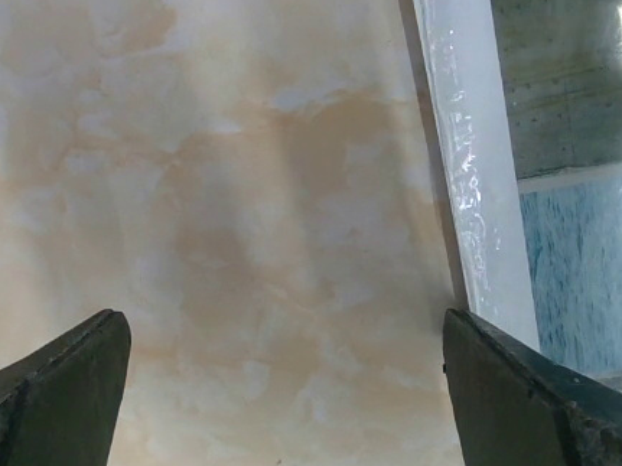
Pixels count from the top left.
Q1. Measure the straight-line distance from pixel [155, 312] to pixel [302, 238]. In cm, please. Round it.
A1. It comes to 5 cm.

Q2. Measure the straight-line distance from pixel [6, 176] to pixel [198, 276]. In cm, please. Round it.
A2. It comes to 6 cm.

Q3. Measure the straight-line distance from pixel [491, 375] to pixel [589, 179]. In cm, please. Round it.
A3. It comes to 5 cm.

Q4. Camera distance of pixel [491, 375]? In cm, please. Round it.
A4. Approximately 12 cm.

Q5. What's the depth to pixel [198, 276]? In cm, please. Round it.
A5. Depth: 16 cm.

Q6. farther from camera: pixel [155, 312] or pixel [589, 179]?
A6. Pixel [155, 312], by depth.

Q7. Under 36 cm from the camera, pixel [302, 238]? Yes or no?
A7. Yes

